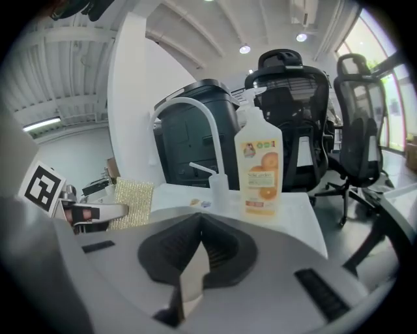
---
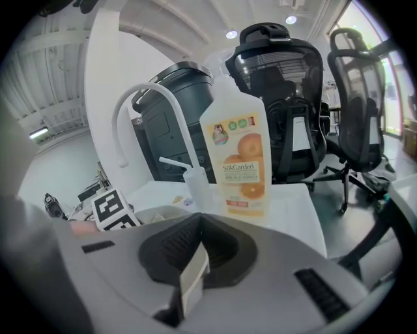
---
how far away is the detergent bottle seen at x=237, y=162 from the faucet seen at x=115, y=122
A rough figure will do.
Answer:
about 12 inches
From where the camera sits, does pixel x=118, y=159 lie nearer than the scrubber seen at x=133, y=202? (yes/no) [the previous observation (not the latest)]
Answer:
no
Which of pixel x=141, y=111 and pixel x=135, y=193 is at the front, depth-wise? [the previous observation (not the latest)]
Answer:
pixel x=135, y=193
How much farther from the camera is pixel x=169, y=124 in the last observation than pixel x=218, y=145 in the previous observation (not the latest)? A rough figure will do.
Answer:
9 inches
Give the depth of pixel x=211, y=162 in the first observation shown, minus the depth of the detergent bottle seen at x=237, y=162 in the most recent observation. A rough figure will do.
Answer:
16 inches
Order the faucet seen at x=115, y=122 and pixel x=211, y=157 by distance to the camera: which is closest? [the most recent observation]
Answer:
pixel x=211, y=157
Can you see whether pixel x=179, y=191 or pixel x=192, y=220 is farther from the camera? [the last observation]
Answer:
pixel x=179, y=191
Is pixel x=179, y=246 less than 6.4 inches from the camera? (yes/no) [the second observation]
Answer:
yes
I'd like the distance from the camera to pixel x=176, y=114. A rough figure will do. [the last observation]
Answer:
about 7 inches
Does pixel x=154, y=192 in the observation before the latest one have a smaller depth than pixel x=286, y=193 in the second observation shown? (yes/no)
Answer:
no
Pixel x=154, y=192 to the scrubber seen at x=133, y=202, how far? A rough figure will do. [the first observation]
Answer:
about 16 inches
